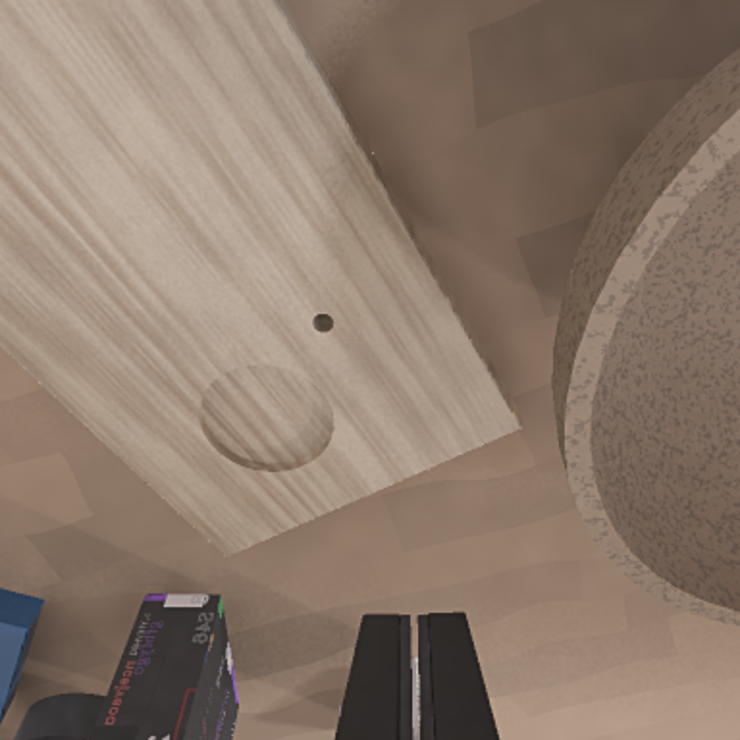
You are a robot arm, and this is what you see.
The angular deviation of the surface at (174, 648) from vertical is 0°.
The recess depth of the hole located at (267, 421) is 0.3 cm.
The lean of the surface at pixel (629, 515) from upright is 9°.
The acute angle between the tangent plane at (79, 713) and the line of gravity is 0°.
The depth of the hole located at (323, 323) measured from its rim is 0.8 cm.
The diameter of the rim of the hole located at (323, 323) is 0.5 cm.
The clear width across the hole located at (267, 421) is 3.2 cm.
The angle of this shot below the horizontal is 57°.
